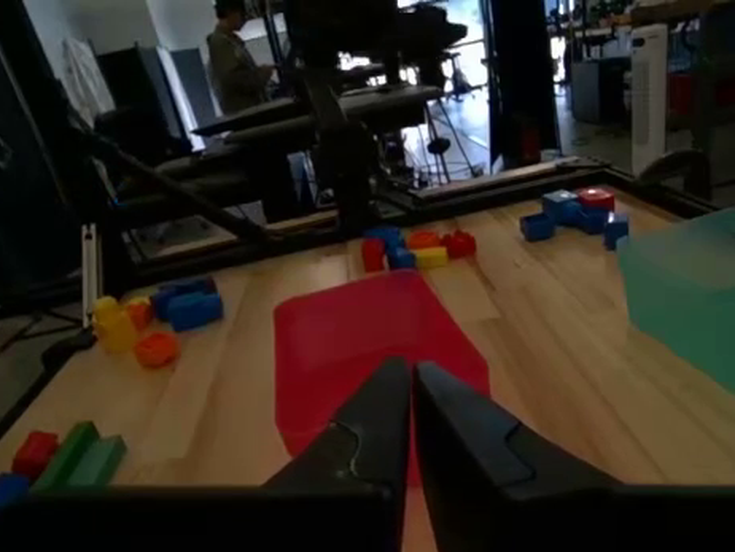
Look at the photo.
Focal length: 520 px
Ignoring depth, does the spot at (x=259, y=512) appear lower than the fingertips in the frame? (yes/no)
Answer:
yes
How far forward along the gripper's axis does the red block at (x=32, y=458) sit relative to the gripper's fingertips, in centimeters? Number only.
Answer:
21.1
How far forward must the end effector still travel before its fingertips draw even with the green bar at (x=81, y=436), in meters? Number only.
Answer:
0.236
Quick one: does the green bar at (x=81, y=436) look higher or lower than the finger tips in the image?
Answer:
lower
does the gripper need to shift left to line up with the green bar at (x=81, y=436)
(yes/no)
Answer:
yes
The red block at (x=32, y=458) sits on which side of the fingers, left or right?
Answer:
left
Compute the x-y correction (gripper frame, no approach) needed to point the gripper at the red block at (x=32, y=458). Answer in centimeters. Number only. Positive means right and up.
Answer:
-25.5, -19.1
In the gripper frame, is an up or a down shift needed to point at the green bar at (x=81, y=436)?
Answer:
down
